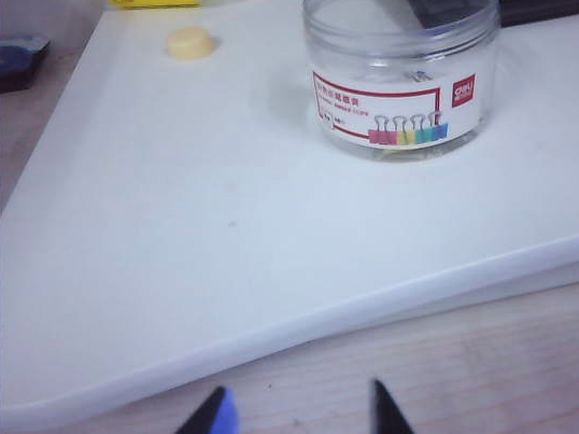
The z-distance from the camera to the yellow cap is 0.37 meters.
To fit around the yellow cap, the fingers should spread 0.04 meters.
